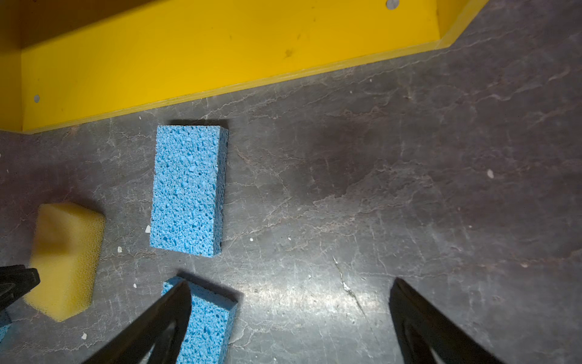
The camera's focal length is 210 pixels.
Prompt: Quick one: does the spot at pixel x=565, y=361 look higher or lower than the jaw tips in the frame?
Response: Lower.

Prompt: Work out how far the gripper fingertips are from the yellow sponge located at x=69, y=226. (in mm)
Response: Approximately 280 millimeters.

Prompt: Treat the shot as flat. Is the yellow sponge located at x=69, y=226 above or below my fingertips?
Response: Above.

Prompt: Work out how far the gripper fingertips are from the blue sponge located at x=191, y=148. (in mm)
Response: Approximately 164 millimeters.

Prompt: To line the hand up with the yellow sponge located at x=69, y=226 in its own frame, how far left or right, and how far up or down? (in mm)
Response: Left 243 millimeters, down 63 millimeters.

